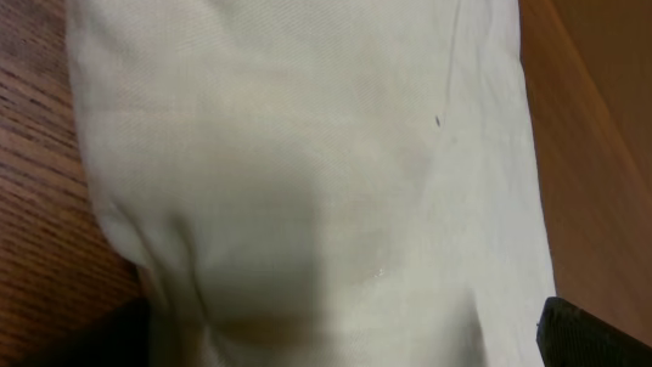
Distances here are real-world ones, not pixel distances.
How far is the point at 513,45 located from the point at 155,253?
158 mm

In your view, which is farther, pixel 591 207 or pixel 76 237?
pixel 591 207

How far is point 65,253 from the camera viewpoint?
0.100 m

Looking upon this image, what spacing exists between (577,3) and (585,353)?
0.937ft

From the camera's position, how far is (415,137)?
11.4 centimetres

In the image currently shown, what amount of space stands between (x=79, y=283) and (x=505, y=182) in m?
0.140

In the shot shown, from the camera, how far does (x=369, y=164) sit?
103 millimetres

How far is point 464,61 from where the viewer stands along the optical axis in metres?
0.131

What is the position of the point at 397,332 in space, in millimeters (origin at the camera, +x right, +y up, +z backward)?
(20, -41, -108)

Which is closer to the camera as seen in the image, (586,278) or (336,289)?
(336,289)

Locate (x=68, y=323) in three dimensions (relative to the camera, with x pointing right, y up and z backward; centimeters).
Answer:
(-6.2, -3.4, -9.9)

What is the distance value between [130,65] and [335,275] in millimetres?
64

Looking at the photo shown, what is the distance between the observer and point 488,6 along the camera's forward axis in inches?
5.78

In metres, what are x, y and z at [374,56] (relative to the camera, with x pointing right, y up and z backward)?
(0.013, 0.034, -0.105)

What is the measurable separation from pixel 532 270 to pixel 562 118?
17.7 cm

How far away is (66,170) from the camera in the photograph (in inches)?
4.06

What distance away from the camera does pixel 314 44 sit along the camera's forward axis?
0.096 metres

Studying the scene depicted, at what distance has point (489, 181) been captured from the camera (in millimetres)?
139

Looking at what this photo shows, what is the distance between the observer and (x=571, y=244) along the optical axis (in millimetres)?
276

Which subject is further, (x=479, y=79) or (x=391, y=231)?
(x=479, y=79)

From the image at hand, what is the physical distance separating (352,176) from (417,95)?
0.115 ft

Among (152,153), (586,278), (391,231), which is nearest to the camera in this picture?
(152,153)

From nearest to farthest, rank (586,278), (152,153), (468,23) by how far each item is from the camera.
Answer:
(152,153) → (468,23) → (586,278)
